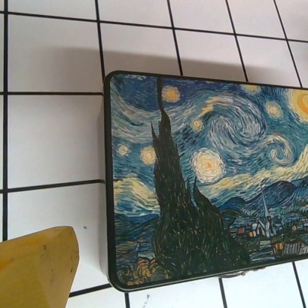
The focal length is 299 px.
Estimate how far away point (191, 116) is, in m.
0.273
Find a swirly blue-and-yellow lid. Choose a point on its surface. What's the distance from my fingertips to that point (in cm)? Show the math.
Where the fingertips would meet: at (197, 241), depth ≈ 9.4 cm
Swirly blue-and-yellow lid: at (218, 177), depth ≈ 26.2 cm
Forward = object depth - fingertip depth = 26.2 - 9.4 = 16.8 cm
Right of the fingertips ≈ 2.1 cm
Down from the fingertips ≈ 0.4 cm
Distance = sqrt(forward^2 + right^2 + down^2) = sqrt(16.8^2 + 2.1^2 + 0.4^2) = 16.9 cm
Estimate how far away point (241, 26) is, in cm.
46.2
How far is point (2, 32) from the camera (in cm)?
32.2
